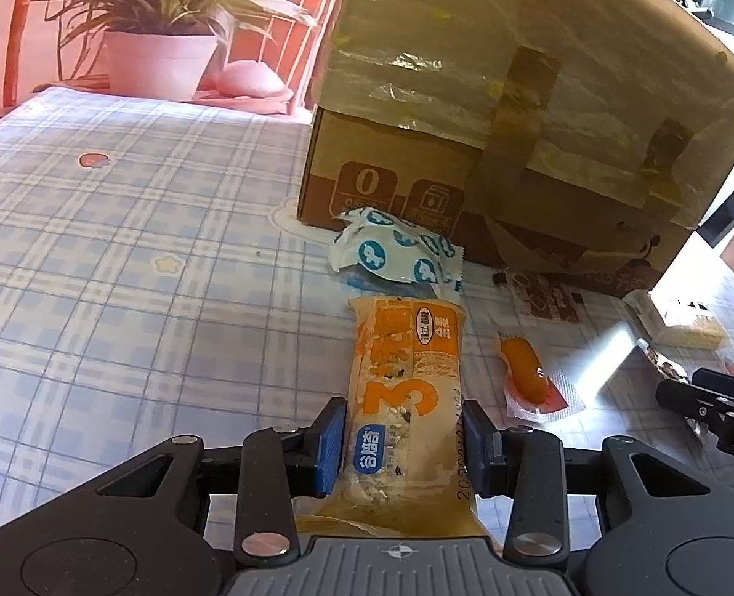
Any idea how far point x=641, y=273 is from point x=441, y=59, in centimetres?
23
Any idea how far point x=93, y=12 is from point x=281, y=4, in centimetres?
22
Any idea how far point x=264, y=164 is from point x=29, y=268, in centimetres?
20
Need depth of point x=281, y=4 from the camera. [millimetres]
454
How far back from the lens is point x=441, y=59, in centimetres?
22
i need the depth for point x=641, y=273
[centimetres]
31
